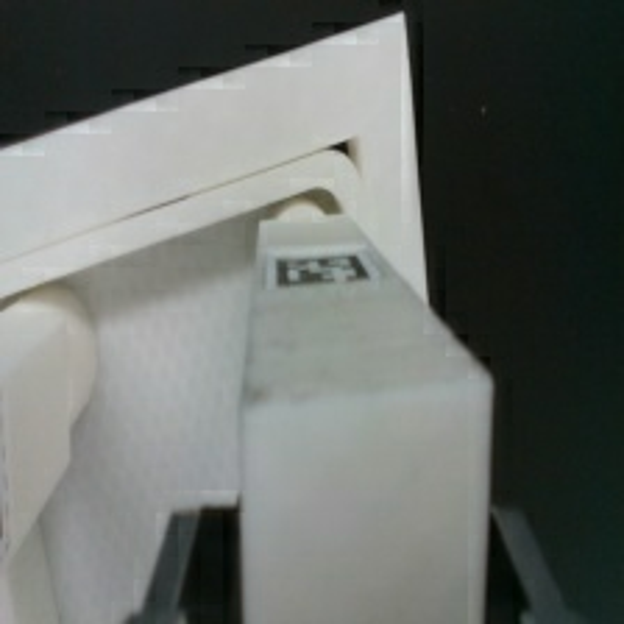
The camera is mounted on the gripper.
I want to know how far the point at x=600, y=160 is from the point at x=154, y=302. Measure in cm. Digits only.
19.7
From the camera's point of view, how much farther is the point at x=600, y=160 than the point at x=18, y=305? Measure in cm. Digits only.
3.8
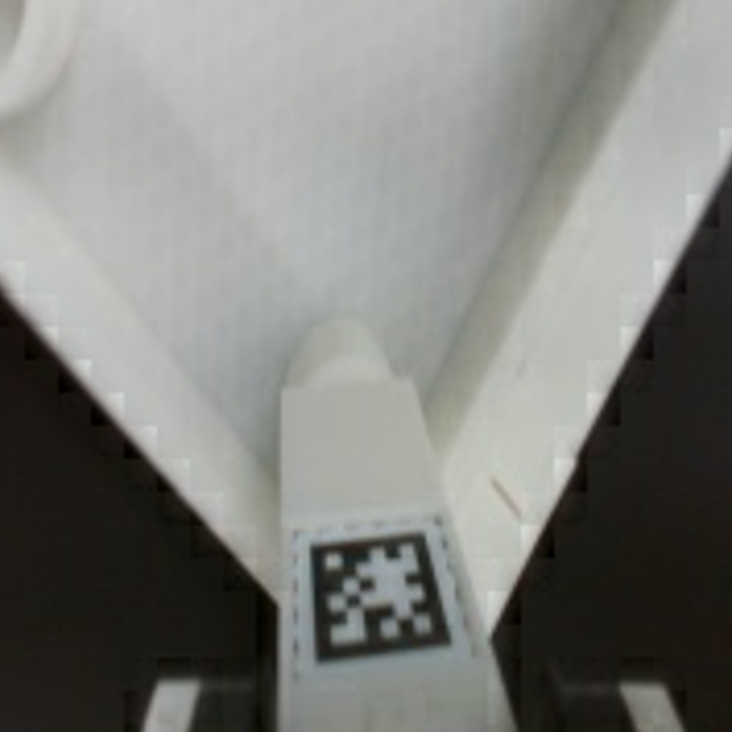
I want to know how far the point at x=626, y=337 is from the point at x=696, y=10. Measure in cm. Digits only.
4.5
